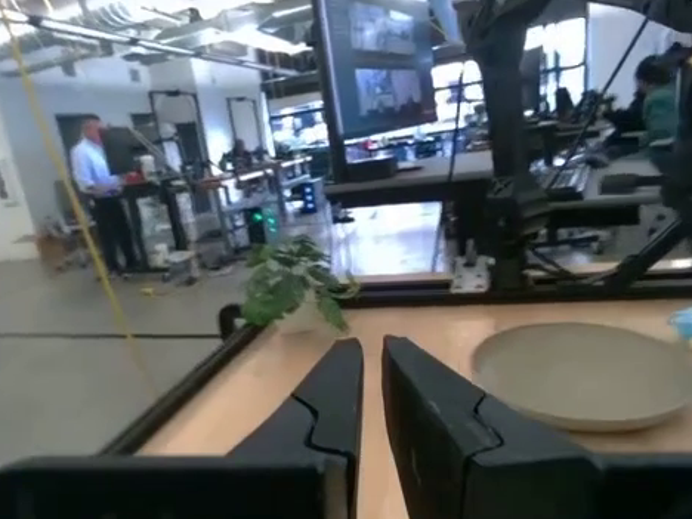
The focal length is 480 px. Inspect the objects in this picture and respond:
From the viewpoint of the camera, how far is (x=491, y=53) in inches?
24.98

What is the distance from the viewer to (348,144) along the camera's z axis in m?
1.181

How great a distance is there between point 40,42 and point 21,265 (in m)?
2.283

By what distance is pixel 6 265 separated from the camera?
5.002 m

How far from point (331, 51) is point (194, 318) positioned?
2.194 meters

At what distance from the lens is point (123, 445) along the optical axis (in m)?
0.443

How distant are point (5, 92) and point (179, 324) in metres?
3.376

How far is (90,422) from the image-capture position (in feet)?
6.277

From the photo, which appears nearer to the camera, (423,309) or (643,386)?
(643,386)

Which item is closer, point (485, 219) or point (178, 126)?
point (485, 219)

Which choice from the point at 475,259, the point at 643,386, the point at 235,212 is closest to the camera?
the point at 643,386

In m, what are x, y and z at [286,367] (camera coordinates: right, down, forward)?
(-0.074, 0.133, 0.584)

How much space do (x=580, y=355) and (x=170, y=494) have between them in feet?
1.794

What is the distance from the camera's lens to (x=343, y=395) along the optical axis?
0.244 feet

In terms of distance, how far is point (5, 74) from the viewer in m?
4.359

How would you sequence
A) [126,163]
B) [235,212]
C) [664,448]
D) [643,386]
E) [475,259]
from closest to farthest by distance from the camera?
1. [664,448]
2. [643,386]
3. [475,259]
4. [126,163]
5. [235,212]

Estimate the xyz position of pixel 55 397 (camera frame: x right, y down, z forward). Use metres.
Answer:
(-1.356, 0.642, 2.143)

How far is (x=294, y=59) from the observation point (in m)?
4.751

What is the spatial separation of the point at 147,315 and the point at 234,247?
122.5 cm

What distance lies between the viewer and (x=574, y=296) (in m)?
0.669

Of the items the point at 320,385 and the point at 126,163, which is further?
the point at 126,163

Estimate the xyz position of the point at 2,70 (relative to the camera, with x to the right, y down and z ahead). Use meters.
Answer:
(-3.260, -1.797, 4.350)

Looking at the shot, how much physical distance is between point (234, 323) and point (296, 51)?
455.1 centimetres
